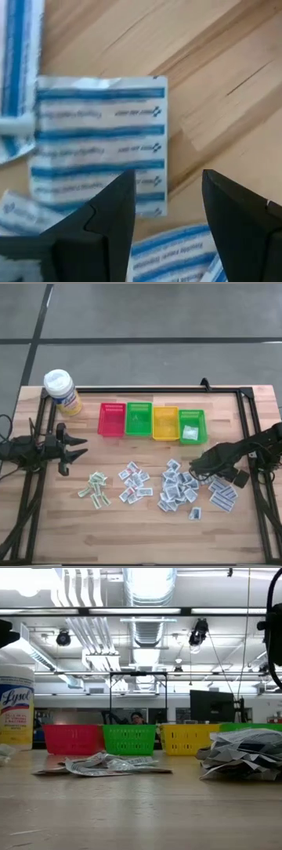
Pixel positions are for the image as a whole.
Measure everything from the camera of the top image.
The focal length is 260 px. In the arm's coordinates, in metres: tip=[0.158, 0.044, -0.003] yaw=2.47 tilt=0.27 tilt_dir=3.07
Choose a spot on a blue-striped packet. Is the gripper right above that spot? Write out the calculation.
Blue-striped packet: pixel (101, 141)
Spot straight below the gripper: (167, 175)
Offset right in the picture ≈ -0.030 m
Offset up in the picture ≈ 0.018 m
Picture right, in the arm's axes = (cos(yaw), sin(yaw)) = (cos(2.47), sin(2.47)) = (-0.783, 0.622)
Picture up, in the arm's axes = (-sin(yaw), cos(yaw)) = (-0.622, -0.783)
Move = offset right * picture right + offset up * picture up = -0.030 * (-0.783, 0.622) + 0.018 * (-0.622, -0.783) = (0.012, -0.033) m
Goal = tip + move = (0.158, 0.044) + (0.012, -0.033) = (0.170, 0.011) m
Distance to move = sqrt(0.012^2 + (-0.033)^2) = 0.035 m
Lined up (within 0.02 m)? 0.035 >= 0.02, so no
